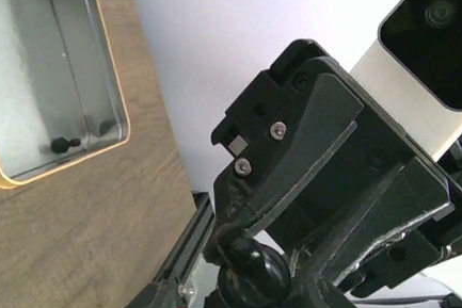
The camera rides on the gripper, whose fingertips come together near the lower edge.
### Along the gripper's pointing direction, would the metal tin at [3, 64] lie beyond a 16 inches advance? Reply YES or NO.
NO.

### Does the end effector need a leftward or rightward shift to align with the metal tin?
Left, no doubt.

